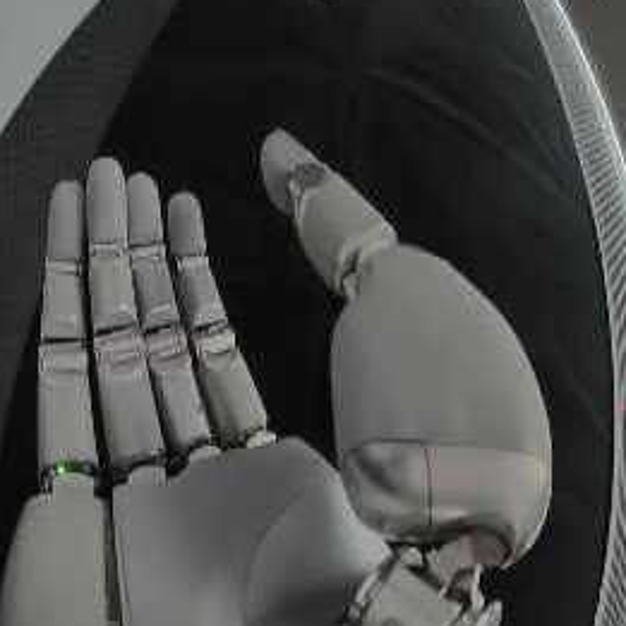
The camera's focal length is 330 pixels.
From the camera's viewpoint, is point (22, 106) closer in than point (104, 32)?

Yes

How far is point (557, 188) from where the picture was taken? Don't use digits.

One hundred four centimetres

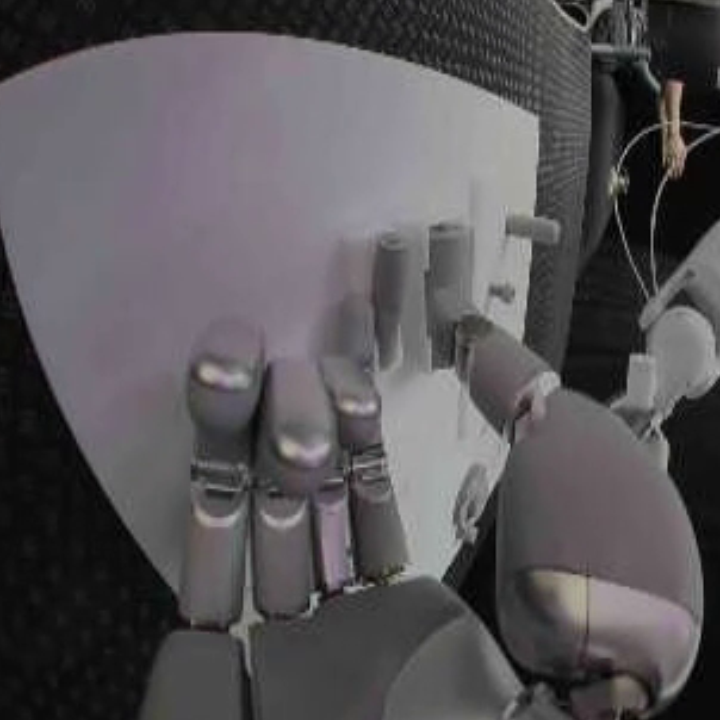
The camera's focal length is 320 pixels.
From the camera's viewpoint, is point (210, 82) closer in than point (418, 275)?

Yes

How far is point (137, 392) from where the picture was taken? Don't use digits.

Nine centimetres

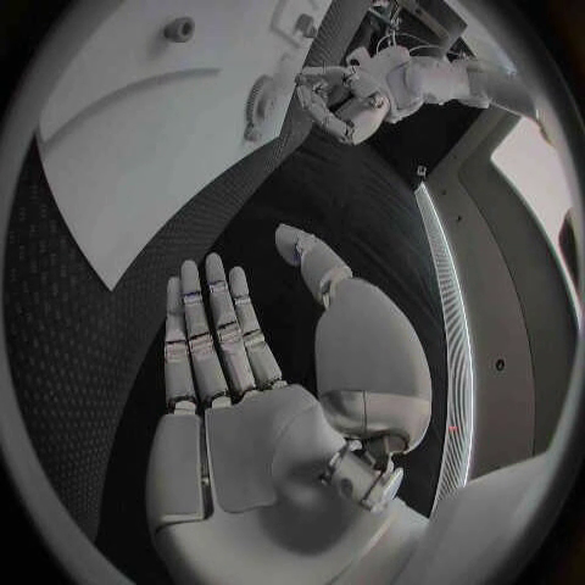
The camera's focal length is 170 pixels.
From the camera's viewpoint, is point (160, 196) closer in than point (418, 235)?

Yes

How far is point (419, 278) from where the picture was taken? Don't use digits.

One hundred eleven centimetres

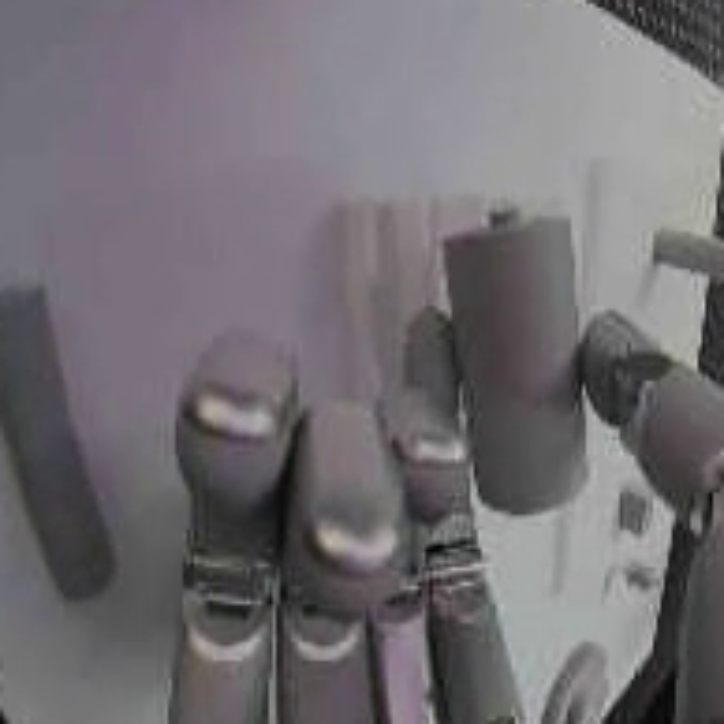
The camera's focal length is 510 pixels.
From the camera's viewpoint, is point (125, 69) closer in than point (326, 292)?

Yes

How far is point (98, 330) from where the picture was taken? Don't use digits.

Eleven centimetres

